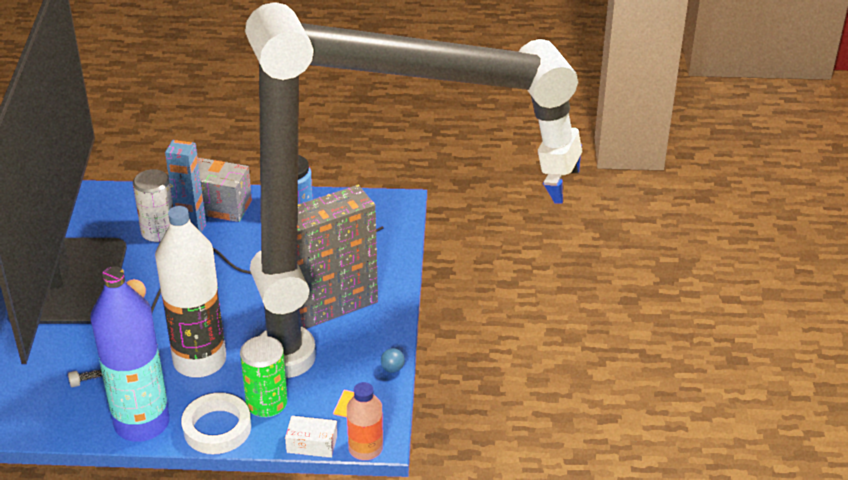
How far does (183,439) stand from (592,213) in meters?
1.758

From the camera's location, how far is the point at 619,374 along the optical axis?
3197 millimetres

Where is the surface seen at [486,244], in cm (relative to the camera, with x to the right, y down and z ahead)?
(16.2, 1.2, 355.2)

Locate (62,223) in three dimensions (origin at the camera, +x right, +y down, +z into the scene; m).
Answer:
(-0.618, -0.028, 2.350)

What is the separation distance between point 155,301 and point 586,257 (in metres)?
1.439

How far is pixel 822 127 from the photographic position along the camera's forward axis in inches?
155.52

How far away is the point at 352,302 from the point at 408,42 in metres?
0.549

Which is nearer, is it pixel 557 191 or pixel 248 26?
pixel 248 26

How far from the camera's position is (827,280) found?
11.311ft

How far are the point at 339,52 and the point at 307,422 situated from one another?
58.5cm

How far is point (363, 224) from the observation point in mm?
2255

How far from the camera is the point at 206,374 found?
224.7 cm

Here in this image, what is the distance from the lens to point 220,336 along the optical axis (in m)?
2.230

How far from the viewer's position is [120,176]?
12.371ft

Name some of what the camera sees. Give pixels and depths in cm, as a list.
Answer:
- box [311,436]: 210.1 cm

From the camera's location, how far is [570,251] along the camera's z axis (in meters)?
3.532

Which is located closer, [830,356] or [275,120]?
[275,120]
